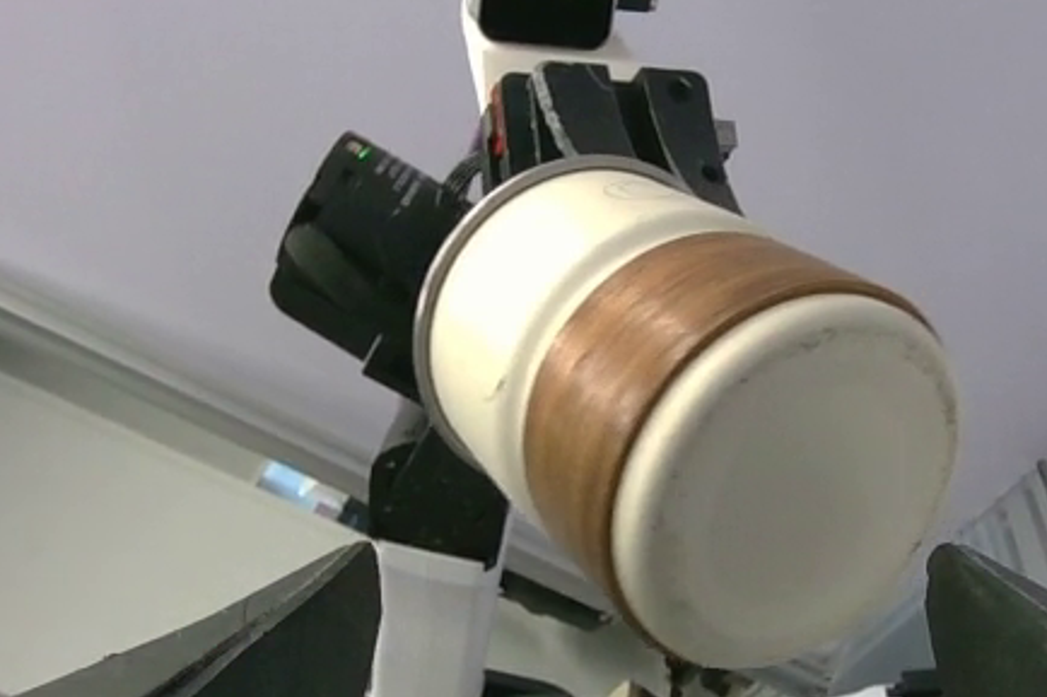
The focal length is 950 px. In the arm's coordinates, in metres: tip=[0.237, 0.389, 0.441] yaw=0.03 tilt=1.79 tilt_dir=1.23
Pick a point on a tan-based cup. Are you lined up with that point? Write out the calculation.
Tan-based cup: pixel (720, 413)
Going straight down, the gripper lands at: (651, 565)
Offset right in the picture: about 0.030 m
Offset up in the picture: about -0.008 m (measured in the arm's xy plane; from this camera angle, the point appears above the landing spot)
Picture right, in the arm's axes = (cos(yaw), sin(yaw)) = (cos(0.03), sin(0.03)) = (1.000, 0.030)
Picture up, in the arm's axes = (-sin(yaw), cos(yaw)) = (-0.030, 1.000)
Move = offset right * picture right + offset up * picture up = 0.030 * (1.000, 0.030) + (-0.008) * (-0.030, 1.000) = (0.030, -0.007) m
Target = tip + move = (0.237, 0.389) + (0.030, -0.007) = (0.267, 0.382) m
Distance to move = sqrt(0.030^2 + (-0.007)^2) = 0.031 m
Lined up (within 0.02 m)? 0.031 >= 0.02, so no
